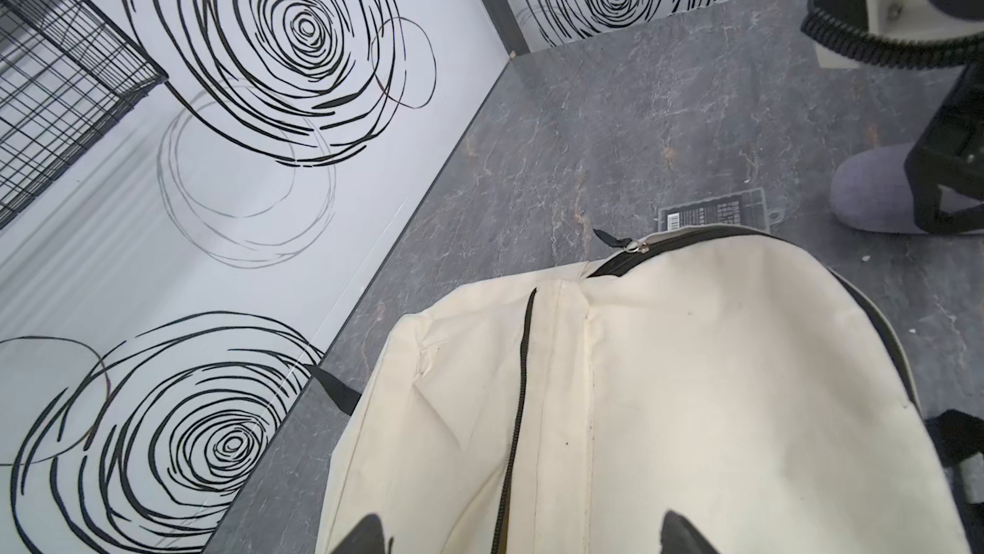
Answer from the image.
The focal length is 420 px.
What two moves in the plane perpendicular to the gripper's axis would put the TCP in line with the lavender pencil case at (866, 187), in centimetres? Roughly is fine.
=> Right by 24cm and up by 2cm.
lateral offset of the cream backpack at (706, 401) from the gripper fingers, in centimetres? Roughly is fine.
=> Right by 11cm.
Along the approach axis, how far is the lavender pencil case at (866, 187) ahead of the jaws, in centimetres? Roughly is fine.
=> 23cm.
Along the gripper's pointing direction, would the cream backpack at (706, 401) lie beyond a 6cm advance? Write 1 for yes and 0 for no.
=> 1
